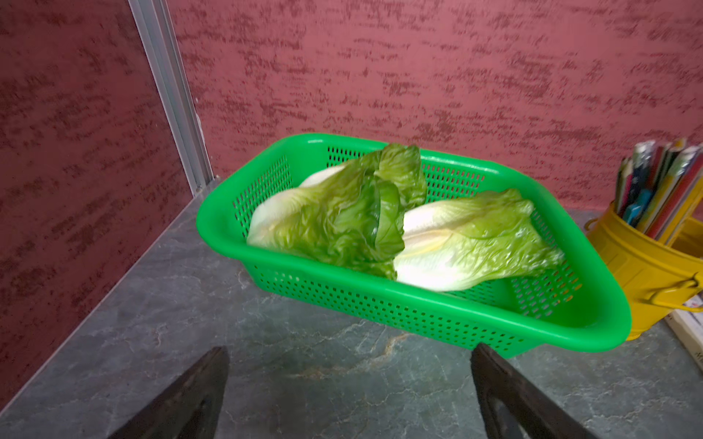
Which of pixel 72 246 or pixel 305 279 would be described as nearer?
pixel 305 279

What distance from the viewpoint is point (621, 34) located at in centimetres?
34.3

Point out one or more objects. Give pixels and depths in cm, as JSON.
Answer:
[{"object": "basket", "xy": [419, 304], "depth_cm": 17.9}]

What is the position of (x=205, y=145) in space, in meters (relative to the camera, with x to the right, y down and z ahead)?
(-0.269, -0.128, 0.465)

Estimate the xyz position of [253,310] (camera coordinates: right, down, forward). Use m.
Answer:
(-0.103, 0.094, 0.267)

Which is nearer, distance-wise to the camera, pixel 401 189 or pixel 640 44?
pixel 401 189

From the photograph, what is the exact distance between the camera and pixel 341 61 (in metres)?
0.38

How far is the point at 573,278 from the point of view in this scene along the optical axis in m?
0.23

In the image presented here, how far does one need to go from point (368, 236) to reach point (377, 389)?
5.19 inches

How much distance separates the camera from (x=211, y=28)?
0.36m

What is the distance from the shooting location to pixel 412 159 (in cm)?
30.7

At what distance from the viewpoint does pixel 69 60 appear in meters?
0.26

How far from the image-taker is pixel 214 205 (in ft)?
0.80

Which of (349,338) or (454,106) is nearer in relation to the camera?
(349,338)

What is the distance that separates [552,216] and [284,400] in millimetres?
326

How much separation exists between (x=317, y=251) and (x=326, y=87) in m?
0.30

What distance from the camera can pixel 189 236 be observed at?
343 millimetres

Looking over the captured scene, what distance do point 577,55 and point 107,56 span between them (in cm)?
62.9
